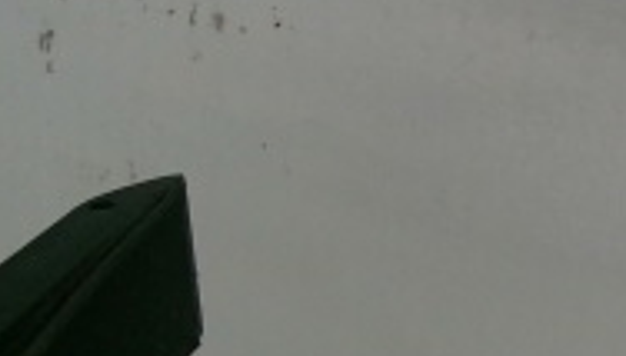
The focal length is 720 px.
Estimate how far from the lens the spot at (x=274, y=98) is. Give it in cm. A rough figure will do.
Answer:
~26 centimetres
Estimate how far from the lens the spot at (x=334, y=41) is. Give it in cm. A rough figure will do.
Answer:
~24 centimetres
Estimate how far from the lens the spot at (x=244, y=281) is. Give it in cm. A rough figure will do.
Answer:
~27 centimetres
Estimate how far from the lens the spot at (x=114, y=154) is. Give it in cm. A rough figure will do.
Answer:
~29 centimetres
